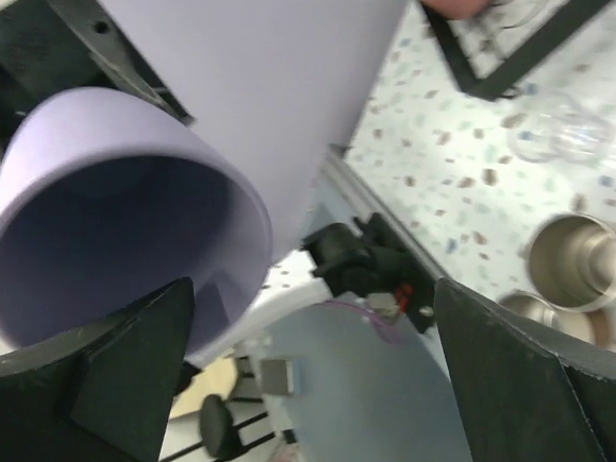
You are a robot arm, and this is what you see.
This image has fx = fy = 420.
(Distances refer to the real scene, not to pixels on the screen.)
The distance from point (203, 457) to point (301, 19) is 82 in.
The distance between the lens and point (581, 253) is 15 in.
When point (497, 29) and point (611, 160) are compared by distance to the camera, the closer is point (611, 160).
